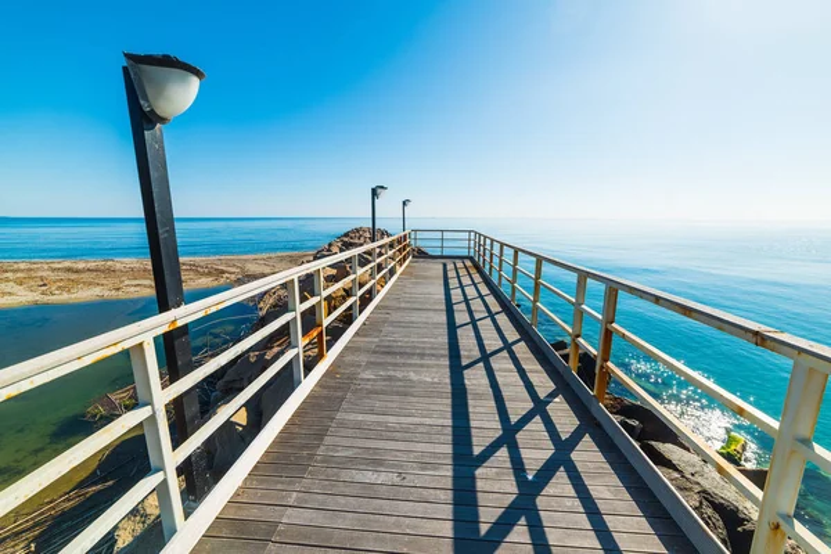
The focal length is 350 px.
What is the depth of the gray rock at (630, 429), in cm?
380.0
